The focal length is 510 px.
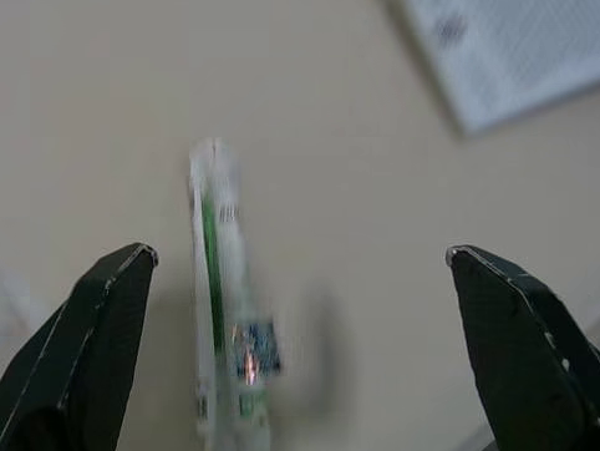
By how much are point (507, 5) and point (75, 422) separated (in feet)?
0.967

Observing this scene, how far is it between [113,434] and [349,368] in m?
0.166

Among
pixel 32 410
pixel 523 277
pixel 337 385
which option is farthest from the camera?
pixel 337 385

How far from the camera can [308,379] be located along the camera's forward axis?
23.4 centimetres

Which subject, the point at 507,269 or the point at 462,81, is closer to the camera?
the point at 507,269

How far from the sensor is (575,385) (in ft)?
0.232

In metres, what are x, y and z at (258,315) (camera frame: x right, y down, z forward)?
(-0.020, 0.042, 0.239)

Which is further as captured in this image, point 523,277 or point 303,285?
point 303,285

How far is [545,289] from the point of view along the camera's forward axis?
8.5cm

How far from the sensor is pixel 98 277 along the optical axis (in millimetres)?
84

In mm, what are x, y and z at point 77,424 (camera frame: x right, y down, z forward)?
(-30, 27, 69)

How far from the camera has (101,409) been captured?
76 mm

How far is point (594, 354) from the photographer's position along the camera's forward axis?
74 mm

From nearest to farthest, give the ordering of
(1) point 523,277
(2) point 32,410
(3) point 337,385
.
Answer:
(2) point 32,410 → (1) point 523,277 → (3) point 337,385

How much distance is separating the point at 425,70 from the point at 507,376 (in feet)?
0.791

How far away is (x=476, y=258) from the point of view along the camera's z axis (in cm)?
10.2

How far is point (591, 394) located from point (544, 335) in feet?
0.034

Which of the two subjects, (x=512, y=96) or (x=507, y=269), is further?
(x=512, y=96)

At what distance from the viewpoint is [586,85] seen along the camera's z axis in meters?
0.276

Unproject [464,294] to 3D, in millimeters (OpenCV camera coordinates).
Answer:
(34, 14, 108)

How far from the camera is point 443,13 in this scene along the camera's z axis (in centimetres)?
28.1
